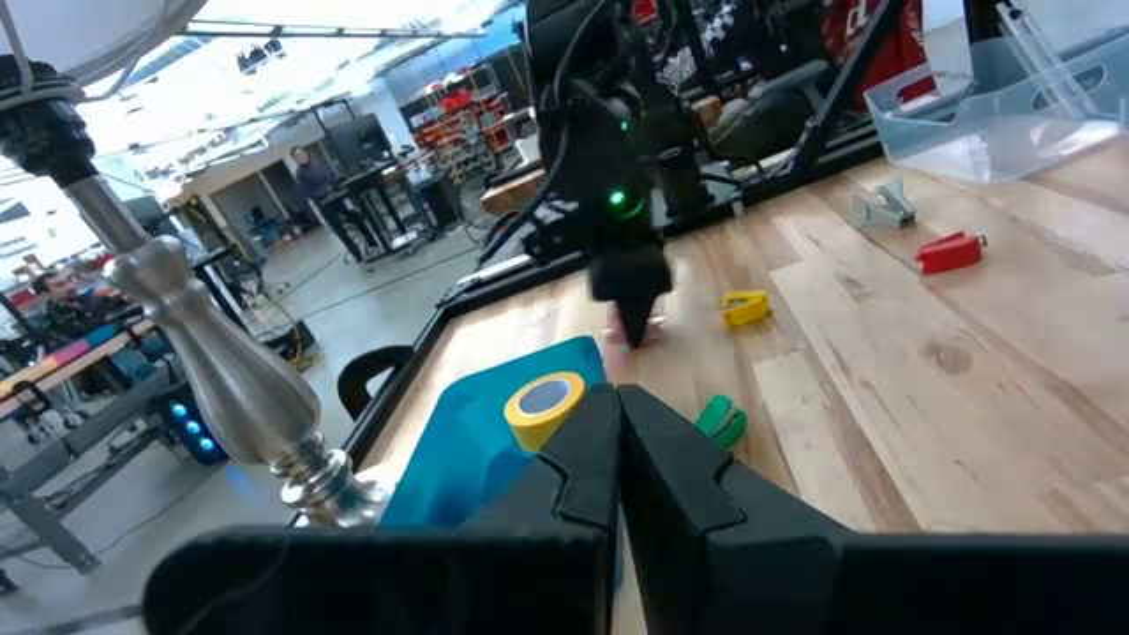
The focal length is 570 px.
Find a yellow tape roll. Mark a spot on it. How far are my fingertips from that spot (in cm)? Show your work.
Where the fingertips would meet: pixel (621, 422), depth ≈ 11.0 cm
Yellow tape roll: pixel (538, 406), depth ≈ 40.5 cm
Ahead = object depth - fingertip depth = 40.5 - 11.0 = 29.5 cm
Right of the fingertips ≈ -3.1 cm
Down from the fingertips ≈ 4.0 cm
Distance = sqrt(ahead^2 + right^2 + down^2) = sqrt(29.5^2 + (-3.1)^2 + 4.0^2) = 29.9 cm
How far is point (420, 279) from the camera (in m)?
4.377
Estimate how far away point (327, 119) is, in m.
4.805
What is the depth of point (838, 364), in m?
0.363
